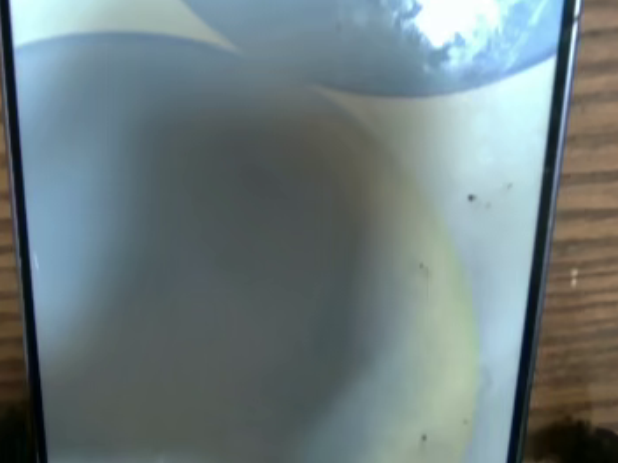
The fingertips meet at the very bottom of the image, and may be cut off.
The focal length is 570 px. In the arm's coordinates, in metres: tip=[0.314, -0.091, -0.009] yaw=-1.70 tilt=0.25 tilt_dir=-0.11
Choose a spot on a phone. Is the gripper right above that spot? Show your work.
Phone: at (287, 97)
Spot straight below the gripper: (299, 451)
Error right in the image ≈ -0.002 m
Error up in the image ≈ 0.057 m
Image right, in the arm's axes = (cos(yaw), sin(yaw)) = (cos(-1.70), sin(-1.70)) = (-0.129, -0.992)
Image up, in the arm's axes = (-sin(yaw), cos(yaw)) = (0.992, -0.129)
Move = error right × image right + error up × image up = -0.002 × (-0.129, -0.992) + 0.057 × (0.992, -0.129) = (0.057, -0.005) m
New position = tip + move = (0.314, -0.091) + (0.057, -0.005) = (0.371, -0.096) m
Distance to move = √(0.057² + (-0.005)²) = 0.057 m
Lined up (within 0.02 m)? 0.057 ≥ 0.02, so no
